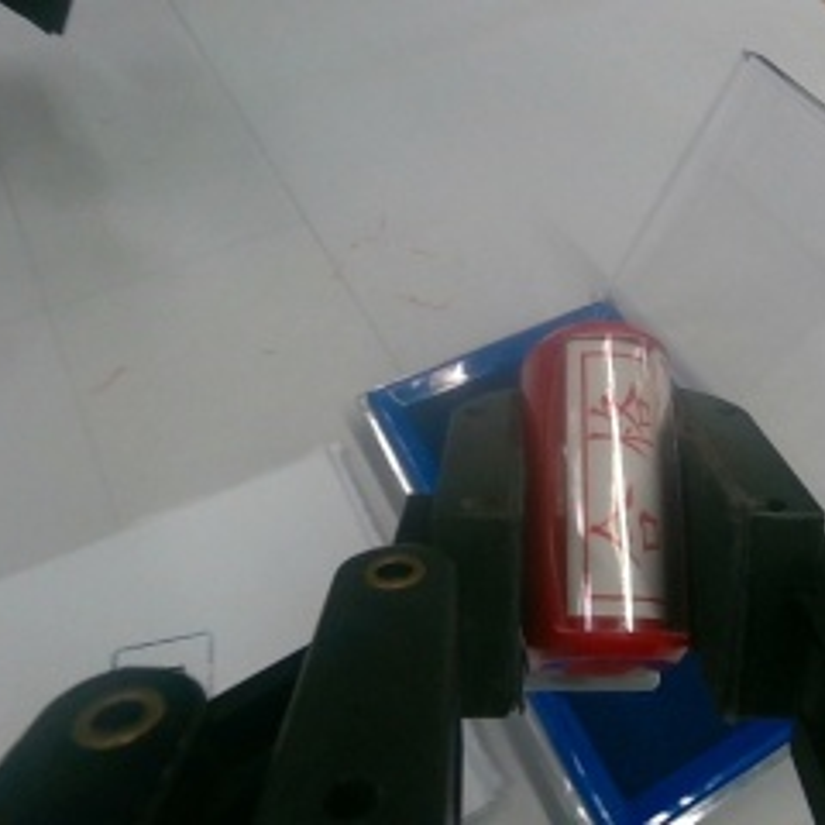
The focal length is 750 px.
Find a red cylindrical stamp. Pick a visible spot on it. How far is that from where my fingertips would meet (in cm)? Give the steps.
Where the fingertips would meet: pixel (587, 455), depth ≈ 11.2 cm
Red cylindrical stamp: pixel (603, 520), depth ≈ 8.5 cm
Forward = object depth - fingertip depth = 8.5 - 11.2 = -2.7 cm
Right of the fingertips ≈ 0.0 cm
Down from the fingertips ≈ 0.6 cm
Straight-line distance = sqrt(forward^2 + right^2 + down^2) = sqrt((-2.7)^2 + 0.0^2 + 0.6^2) = 2.8 cm
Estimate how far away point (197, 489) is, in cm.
21.3
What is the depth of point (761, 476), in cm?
7.9
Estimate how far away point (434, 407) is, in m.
0.214
